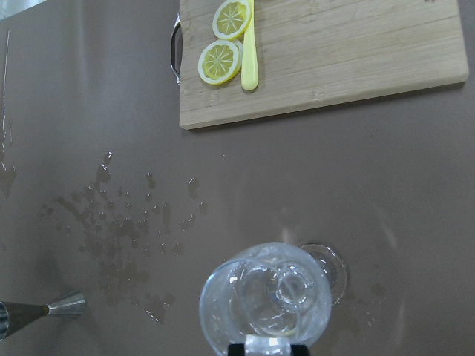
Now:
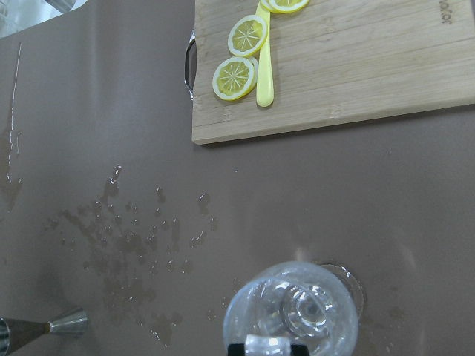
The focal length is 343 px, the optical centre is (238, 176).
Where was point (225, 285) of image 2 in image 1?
[215, 266]
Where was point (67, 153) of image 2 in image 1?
[59, 140]
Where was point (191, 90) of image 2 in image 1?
[178, 75]
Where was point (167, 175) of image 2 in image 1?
[157, 160]
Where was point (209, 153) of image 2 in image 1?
[197, 137]
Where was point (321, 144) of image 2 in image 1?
[306, 126]
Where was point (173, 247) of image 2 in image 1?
[164, 230]
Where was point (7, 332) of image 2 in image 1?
[6, 315]
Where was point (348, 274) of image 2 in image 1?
[332, 253]
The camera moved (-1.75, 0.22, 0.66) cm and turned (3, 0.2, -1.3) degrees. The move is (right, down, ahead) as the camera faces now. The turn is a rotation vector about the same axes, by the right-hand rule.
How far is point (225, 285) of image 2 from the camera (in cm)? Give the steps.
Same point in image 1: (215, 266)
Lens distortion: small
With the camera's turn undone = (215, 266) rotated by (-3, -0.2, 1.3) degrees = (211, 285)
Shift in x = 211 - 225 = -14 px
Pixels from centre = 211 - 238 = -27 px
Depth = (focal length * move right - pixels from centre * move ahead) / shift = (343 * (-1.75) - (-27) * 0.66) / (-14) = (-600.25 - (-17.82)) / (-14) = -582.43 / (-14) = 41.6 cm
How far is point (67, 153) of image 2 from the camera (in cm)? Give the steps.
Same point in image 1: (59, 140)
Lens distortion: small
With the camera's turn undone = (59, 140) rotated by (-3, -0.2, 1.3) degrees = (59, 154)
Shift in x = 59 - 67 = -8 px, too small to triangulate
Estimated depth: about 57.0 cm
